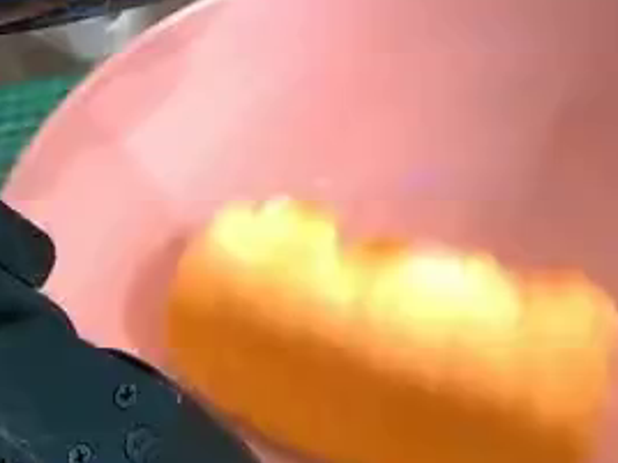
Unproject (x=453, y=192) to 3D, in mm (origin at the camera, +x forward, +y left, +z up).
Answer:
(282, -43, 12)

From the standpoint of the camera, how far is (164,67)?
0.809 ft

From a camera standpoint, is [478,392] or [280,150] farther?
[280,150]

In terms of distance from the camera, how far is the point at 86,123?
0.772 feet

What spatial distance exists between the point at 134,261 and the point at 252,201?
4.1 centimetres

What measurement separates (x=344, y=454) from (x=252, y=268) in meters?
0.05

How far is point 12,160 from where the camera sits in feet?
1.20

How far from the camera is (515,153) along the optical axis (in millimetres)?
273

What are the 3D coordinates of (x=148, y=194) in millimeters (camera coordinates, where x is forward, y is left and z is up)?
(255, 46, 11)

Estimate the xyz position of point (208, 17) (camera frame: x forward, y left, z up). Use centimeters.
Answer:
(24.7, 2.8, 6.0)

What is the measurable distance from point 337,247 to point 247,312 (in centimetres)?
2.9

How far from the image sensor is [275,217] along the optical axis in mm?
248

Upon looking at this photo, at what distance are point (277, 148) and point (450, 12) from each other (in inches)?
2.51

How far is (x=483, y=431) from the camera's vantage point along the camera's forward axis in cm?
21.9

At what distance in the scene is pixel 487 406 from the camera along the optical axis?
21.8 centimetres

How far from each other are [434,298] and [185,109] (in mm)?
87

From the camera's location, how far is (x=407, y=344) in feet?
0.74

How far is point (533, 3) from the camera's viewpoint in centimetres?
25.0

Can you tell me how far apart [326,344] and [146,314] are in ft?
0.17
